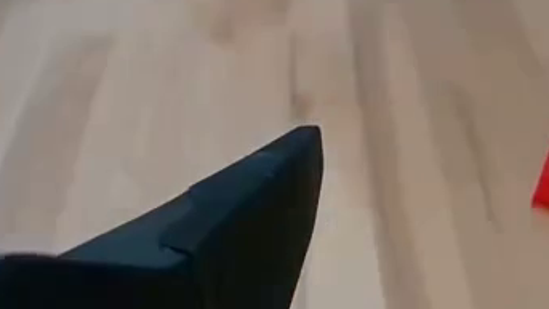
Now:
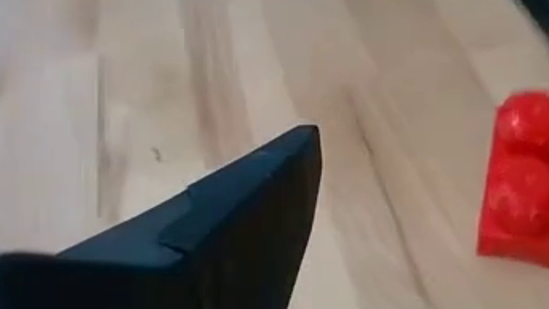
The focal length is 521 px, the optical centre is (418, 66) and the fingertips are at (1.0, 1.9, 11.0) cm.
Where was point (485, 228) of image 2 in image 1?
[541, 186]
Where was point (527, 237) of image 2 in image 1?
out of view
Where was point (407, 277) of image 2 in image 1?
[486, 207]
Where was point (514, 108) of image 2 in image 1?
out of view
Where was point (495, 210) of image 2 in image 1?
out of view
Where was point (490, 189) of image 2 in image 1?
[548, 165]
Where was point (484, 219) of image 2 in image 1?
[541, 181]
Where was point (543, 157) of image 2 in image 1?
out of view
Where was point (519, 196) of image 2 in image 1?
out of view
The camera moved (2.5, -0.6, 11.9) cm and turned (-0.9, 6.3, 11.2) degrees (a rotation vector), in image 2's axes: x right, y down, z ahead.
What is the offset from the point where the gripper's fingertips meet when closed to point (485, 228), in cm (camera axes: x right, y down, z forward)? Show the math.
Match in image 1: (541, 186)
Lens distortion: small
Corrected for the turn = (541, 186) rotated by (0.9, -6.3, -11.2) degrees = (501, 155)
Shift in y = 155 - 228 = -73 px
Pixels from centre = 155 - 66 = 89 px
Depth = (focal length · move down - pixels from centre · move ahead) / shift = (521 · (-0.6) - 89 · 11.9) / (-73) = (-312.6 - 1059.1) / (-73) = -1371.7 / (-73) = 18.8 cm
Right of the camera = (x - centre x) · depth / focal length = (485 - 418) · 18.8 / 521 = 2.4 cm
Down from the camera = (y - centre y) · depth / focal length = (228 - 66) · 18.8 / 521 = 5.8 cm
Offset = (right, down, depth) - fingertips = (2.4, 5.8, 18.8) - (1.0, 1.9, 11.0) = (1.4, 3.9, 7.8) cm
Between the fingers? no
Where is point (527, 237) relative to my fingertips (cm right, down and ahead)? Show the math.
Match in image 1: out of view, so can't triangulate
Estimated depth ≈ 18.8 cm
Right of the camera = (x - centre x) · depth / focal length = (527 - 418) · 18.8 / 521 = 3.9 cm
Down from the camera = (y - centre y) · depth / focal length = (237 - 66) · 18.8 / 521 = 6.2 cm
Offset = (right, down, depth) - fingertips = (3.9, 6.2, 18.8) - (1.0, 1.9, 11.0) = (2.9, 4.3, 7.8) cm
Between the fingers? no
